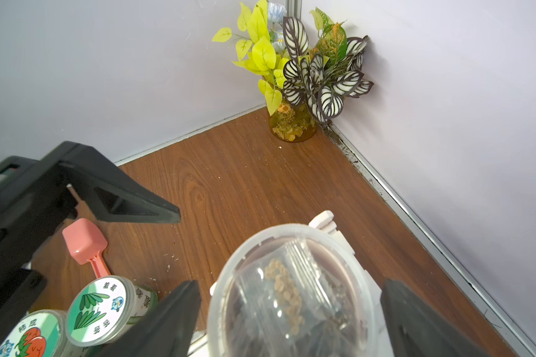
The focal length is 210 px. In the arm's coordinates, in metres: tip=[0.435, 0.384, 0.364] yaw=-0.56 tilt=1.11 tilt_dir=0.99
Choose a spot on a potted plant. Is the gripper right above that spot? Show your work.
Potted plant: at (309, 80)
Going straight down, the gripper lands at: (280, 330)
Gap right in the picture: about 0.038 m
Gap up in the picture: about 0.305 m
Picture right, in the arm's axes = (cos(yaw), sin(yaw)) = (cos(-0.56), sin(-0.56)) = (0.847, -0.531)
Picture up, in the arm's axes = (-sin(yaw), cos(yaw)) = (0.531, 0.847)
Move = gap right * picture right + gap up * picture up = 0.038 * (0.847, -0.531) + 0.305 * (0.531, 0.847) = (0.194, 0.238) m
New position = tip + move = (0.435, 0.384) + (0.194, 0.238) = (0.629, 0.622) m
Length of the move = sqrt(0.194^2 + 0.238^2) = 0.307 m
Lined up (within 0.02 m)? 0.307 >= 0.02, so no
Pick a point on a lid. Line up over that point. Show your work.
Lid: at (100, 309)
Going straight down, the gripper lands at: (280, 330)
Gap right in the picture: about -0.263 m
Gap up in the picture: about 0.017 m
Picture right, in the arm's axes = (cos(yaw), sin(yaw)) = (cos(-0.56), sin(-0.56)) = (0.847, -0.531)
Picture up, in the arm's axes = (-sin(yaw), cos(yaw)) = (0.531, 0.847)
Move = gap right * picture right + gap up * picture up = -0.263 * (0.847, -0.531) + 0.017 * (0.531, 0.847) = (-0.214, 0.154) m
New position = tip + move = (0.435, 0.384) + (-0.214, 0.154) = (0.221, 0.538) m
Length of the move = sqrt((-0.214)^2 + 0.154^2) = 0.264 m
Lined up before moving (within 0.02 m)? 0.264 >= 0.02, so no
